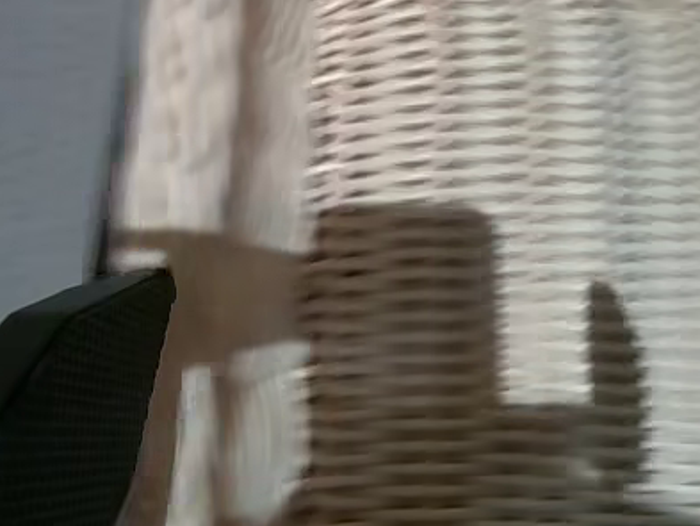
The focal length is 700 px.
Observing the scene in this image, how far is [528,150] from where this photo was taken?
180mm

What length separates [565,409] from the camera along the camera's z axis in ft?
0.570

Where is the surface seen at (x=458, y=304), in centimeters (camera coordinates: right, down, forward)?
(2.8, 1.0, 17.7)

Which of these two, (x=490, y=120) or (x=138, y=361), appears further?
(x=490, y=120)

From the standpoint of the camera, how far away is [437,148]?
18.0 cm

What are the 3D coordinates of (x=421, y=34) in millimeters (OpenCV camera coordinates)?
(19, -61, 184)

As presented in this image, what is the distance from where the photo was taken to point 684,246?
0.582 feet

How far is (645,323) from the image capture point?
17.5 cm

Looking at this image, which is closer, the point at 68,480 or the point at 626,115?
the point at 68,480

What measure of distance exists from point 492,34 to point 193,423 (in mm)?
127

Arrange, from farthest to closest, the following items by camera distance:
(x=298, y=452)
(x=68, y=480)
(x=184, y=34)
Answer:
(x=298, y=452) → (x=184, y=34) → (x=68, y=480)

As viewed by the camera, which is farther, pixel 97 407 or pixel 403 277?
pixel 403 277

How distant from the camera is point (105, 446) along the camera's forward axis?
0.089m

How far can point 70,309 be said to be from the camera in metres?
0.085

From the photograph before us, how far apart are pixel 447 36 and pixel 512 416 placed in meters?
0.101

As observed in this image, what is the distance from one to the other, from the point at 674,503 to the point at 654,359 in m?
0.035

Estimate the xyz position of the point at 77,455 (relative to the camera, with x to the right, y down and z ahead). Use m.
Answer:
(-0.031, 0.022, 0.082)

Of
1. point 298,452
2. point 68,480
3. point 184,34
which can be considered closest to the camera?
point 68,480

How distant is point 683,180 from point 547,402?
2.71 inches

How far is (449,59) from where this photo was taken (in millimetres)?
182

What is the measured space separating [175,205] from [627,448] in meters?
0.125

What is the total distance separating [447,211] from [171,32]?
8.6 centimetres

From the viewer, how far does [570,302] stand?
0.577ft
